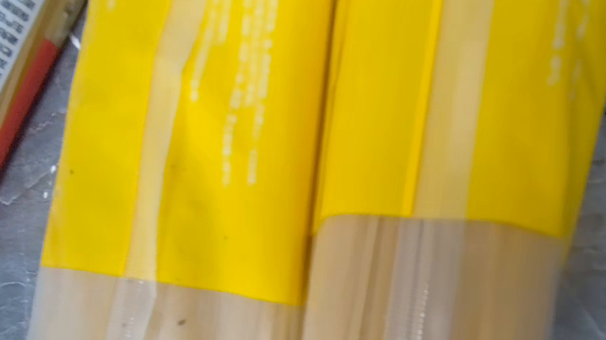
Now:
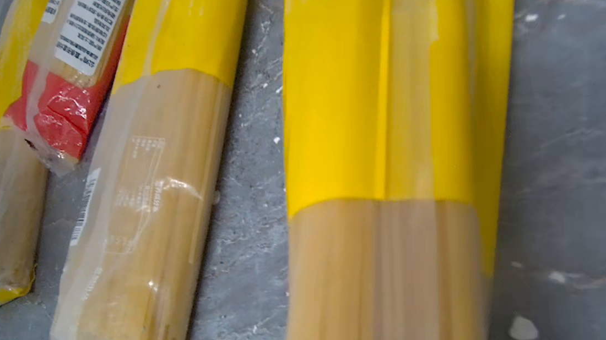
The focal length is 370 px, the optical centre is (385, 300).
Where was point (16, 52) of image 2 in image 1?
out of view
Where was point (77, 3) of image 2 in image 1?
out of view
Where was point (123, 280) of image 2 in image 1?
out of view
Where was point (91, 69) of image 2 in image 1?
out of view
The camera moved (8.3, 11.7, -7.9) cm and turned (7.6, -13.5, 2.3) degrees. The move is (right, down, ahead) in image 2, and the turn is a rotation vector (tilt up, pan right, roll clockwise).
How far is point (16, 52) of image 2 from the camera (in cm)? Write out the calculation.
Same point in image 1: out of view, so can't triangulate
Depth: about 30.3 cm
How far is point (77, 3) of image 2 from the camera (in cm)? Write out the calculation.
Same point in image 1: out of view, so can't triangulate
Depth: about 24.8 cm
